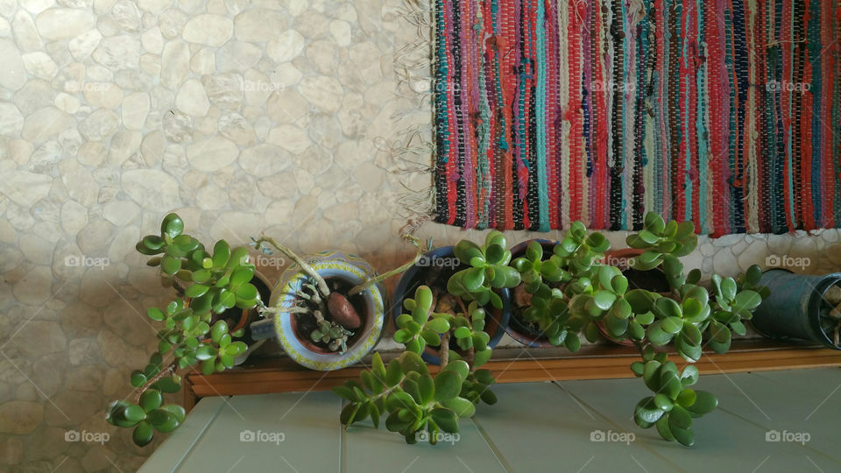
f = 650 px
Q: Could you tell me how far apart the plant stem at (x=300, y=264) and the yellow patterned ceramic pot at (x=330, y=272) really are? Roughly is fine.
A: 48 millimetres.
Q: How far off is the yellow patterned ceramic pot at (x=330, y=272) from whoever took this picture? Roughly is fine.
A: 808 millimetres.
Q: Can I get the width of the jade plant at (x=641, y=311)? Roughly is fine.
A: 252 millimetres.
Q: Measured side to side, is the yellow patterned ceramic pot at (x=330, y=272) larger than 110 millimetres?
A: Yes.
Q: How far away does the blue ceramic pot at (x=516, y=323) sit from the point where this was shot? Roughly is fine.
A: 864 millimetres.
